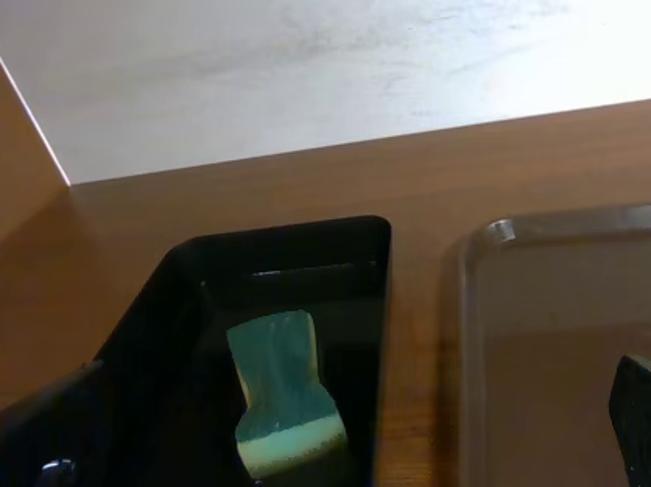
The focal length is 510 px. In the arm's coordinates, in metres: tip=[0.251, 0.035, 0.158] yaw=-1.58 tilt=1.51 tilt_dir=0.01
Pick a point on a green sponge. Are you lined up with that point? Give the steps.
Green sponge: at (292, 430)
Going straight down, the gripper lands: below the image
Error right in the image ≈ -0.066 m
Error up in the image ≈ 0.097 m
Image right, in the arm's axes = (cos(yaw), sin(yaw)) = (cos(-1.58), sin(-1.58)) = (-0.009, -1.000)
Image up, in the arm's axes = (-sin(yaw), cos(yaw)) = (1.000, -0.009)
Move = error right × image right + error up × image up = -0.066 × (-0.009, -1.000) + 0.097 × (1.000, -0.009) = (0.098, 0.065) m
Goal = tip + move = (0.251, 0.035) + (0.098, 0.065) = (0.349, 0.100) m
Length of the move = √(0.098² + 0.065²) = 0.118 m
Lined up (within 0.02 m)? 0.118 ≥ 0.02, so no
